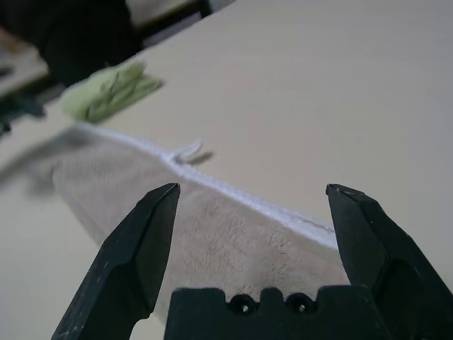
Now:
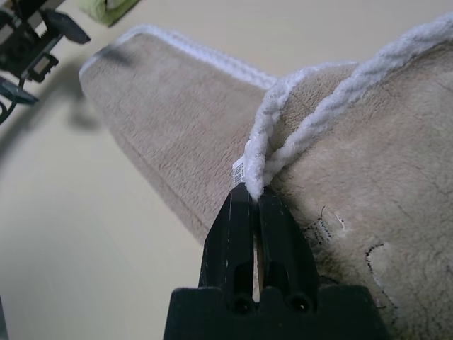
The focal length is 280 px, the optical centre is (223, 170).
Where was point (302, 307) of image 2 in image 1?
on the gripper
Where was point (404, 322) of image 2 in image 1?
out of view
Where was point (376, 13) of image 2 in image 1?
[274, 152]
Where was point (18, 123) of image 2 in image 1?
out of view
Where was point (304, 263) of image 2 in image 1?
on the gripper
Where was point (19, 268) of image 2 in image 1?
out of view
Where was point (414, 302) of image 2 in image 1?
out of view
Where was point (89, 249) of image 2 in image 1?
out of view
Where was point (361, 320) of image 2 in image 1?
on the gripper
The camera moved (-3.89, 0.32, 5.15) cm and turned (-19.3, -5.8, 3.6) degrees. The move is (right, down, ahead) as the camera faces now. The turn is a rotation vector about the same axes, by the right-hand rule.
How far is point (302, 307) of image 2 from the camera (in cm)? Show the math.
Same point in image 1: it moves with the camera, so can't triangulate
Depth ≈ 6.7 cm
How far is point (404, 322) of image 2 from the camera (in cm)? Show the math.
Same point in image 1: out of view, so can't triangulate
Depth ≈ 10.3 cm
